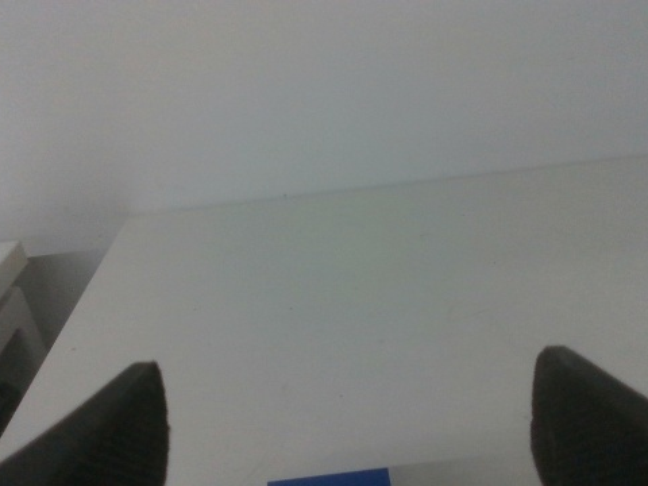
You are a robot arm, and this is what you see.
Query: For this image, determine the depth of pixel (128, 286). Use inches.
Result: 21.1
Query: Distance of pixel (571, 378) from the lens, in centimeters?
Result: 10.0
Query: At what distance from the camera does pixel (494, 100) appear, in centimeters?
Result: 60.1
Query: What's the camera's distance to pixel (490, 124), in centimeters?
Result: 61.3
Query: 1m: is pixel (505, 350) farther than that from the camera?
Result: no
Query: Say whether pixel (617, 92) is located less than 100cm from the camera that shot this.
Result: yes
